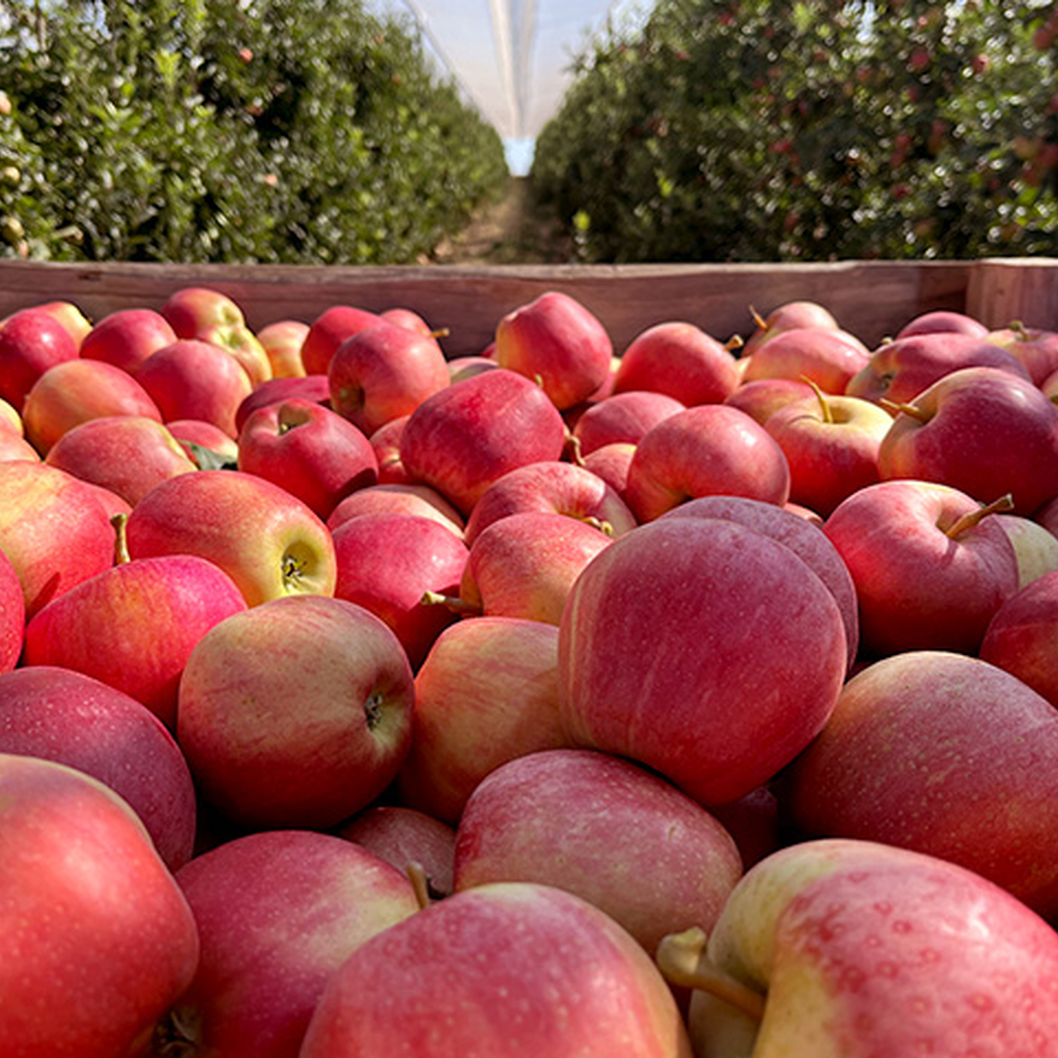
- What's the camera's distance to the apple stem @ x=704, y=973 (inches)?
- Somewhere near 12.5in.
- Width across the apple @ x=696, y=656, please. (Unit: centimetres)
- 7.6cm, roughly.
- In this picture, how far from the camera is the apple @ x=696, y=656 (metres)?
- 0.398m, roughly.
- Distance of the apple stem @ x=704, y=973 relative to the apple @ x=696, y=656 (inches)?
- Approximately 4.0in.
